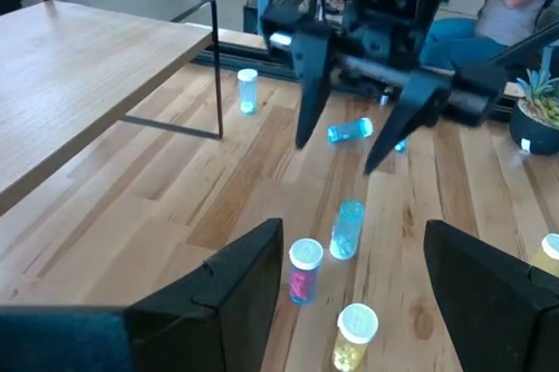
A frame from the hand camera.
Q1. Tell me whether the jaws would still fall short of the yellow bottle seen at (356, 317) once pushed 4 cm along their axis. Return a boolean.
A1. true

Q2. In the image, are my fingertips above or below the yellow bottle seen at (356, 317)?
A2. above

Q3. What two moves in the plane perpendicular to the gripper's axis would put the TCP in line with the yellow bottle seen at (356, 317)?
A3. right by 0.9 cm; down by 12.4 cm

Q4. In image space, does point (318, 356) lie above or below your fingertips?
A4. below

